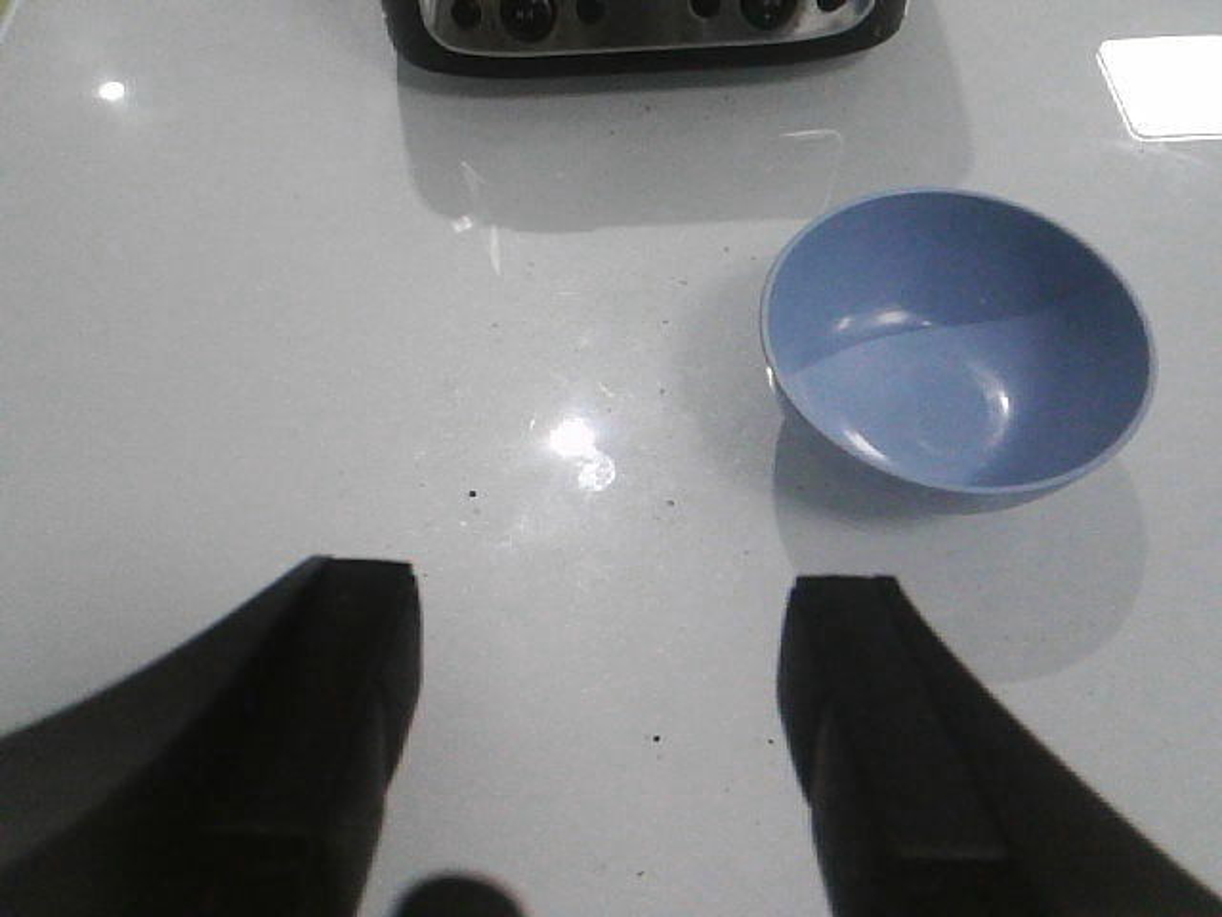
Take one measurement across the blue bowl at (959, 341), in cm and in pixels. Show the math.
True size: about 13.2 cm
Edges: (766, 285), (1148, 399)
Apparent size = sqrt((1148 - 766)^2 + (399 - 285)^2) = 399 px
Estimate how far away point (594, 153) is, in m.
0.466
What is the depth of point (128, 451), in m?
0.386
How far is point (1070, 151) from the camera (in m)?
0.453
